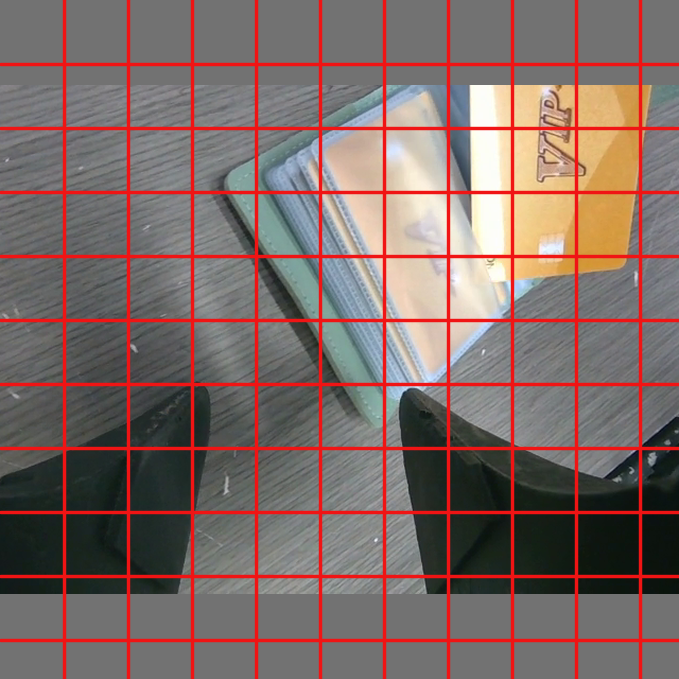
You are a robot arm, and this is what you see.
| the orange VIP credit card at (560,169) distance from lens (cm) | 16 |
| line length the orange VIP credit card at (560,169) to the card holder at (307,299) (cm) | 10 |
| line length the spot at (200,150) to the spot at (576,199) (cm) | 13 |
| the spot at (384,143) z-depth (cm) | 15 |
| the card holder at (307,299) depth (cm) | 15 |
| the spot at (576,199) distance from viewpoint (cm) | 16 |
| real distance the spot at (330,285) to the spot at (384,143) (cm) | 5 |
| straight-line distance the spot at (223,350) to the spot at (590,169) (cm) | 14 |
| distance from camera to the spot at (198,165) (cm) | 14 |
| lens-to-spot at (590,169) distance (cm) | 16 |
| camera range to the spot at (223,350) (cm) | 15 |
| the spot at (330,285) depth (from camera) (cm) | 15 |
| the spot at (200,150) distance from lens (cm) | 14 |
